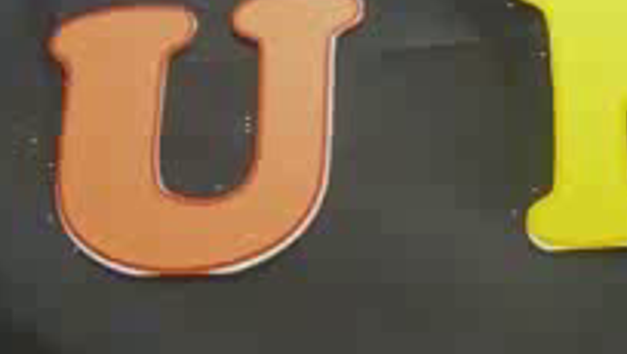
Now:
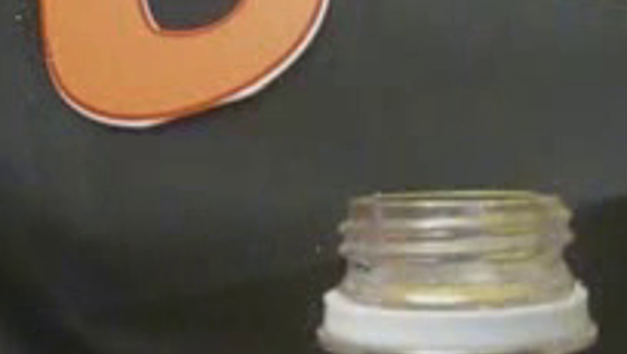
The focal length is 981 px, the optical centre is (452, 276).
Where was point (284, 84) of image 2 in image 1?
[263, 270]
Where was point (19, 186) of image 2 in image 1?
[5, 295]
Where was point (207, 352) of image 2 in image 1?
out of view
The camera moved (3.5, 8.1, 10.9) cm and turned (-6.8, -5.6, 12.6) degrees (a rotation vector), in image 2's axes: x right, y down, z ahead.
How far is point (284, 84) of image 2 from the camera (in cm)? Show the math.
Match in image 1: (263, 270)
Lens distortion: too large to triangulate
Depth by eye ~ 68.9 cm
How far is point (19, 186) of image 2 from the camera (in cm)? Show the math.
Match in image 1: (5, 295)
Lens distortion: too large to triangulate
Depth by eye ~ 73.2 cm
